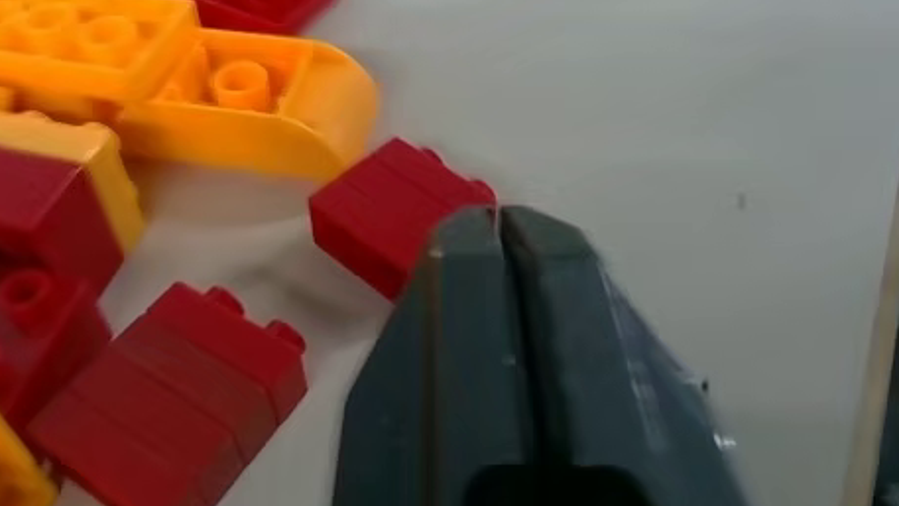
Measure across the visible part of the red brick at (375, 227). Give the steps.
Physical span ≈ 3.2 cm
Opposite edges: (338, 263), (444, 163)
Span in pixels = √((444 - 338)² + (263 - 163)²) = 146 px
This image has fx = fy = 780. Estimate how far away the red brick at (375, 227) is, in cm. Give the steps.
Distance = focal length · physical span / span in pixels = 780 · 3.2 / 146 = 17.1 cm
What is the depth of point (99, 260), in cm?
16.5
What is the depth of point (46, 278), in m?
0.15
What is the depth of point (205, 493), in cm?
12.7
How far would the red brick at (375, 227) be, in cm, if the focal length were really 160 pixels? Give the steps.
Distance = focal length · physical span / span in pixels = 160 · 3.2 / 146 = 3.5 cm
